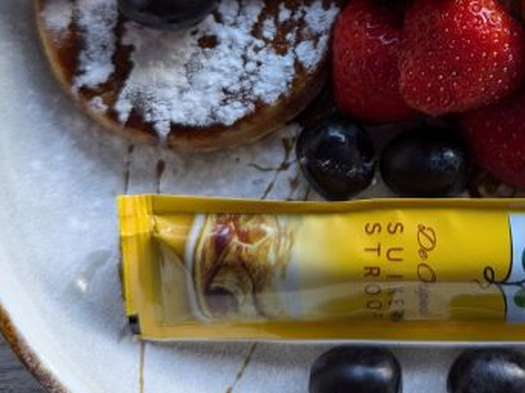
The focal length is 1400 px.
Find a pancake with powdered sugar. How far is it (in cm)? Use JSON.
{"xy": [195, 60], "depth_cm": 30.4}
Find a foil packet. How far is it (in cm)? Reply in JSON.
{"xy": [418, 270], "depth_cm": 29.3}
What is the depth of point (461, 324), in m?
0.300
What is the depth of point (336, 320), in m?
0.298
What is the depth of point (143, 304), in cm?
29.6
